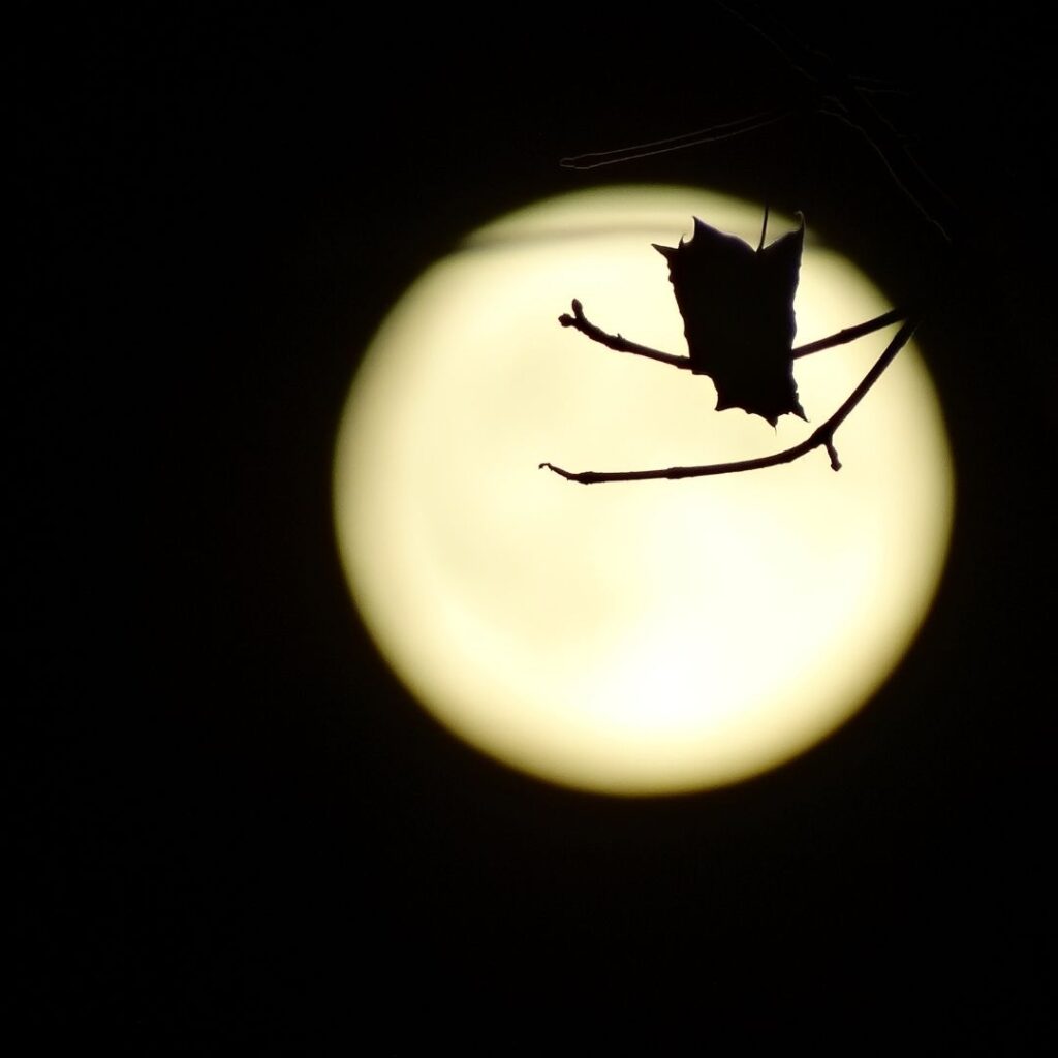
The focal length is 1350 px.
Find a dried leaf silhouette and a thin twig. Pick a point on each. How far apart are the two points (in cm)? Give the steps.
Dried leaf silhouette: at (741, 316), depth ≈ 59.9 cm
Thin twig: at (781, 456), depth ≈ 55.8 cm
Difference across the image ≈ 6.5 cm
Depth difference = 59.9 - 55.8 = 4.1 cm
Straight-line distance = √(difference across the image² + depth difference²) = √(6.5² + 4.1²) = 7.7 cm
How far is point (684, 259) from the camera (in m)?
0.609
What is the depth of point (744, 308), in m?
0.599
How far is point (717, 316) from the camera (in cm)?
60.1
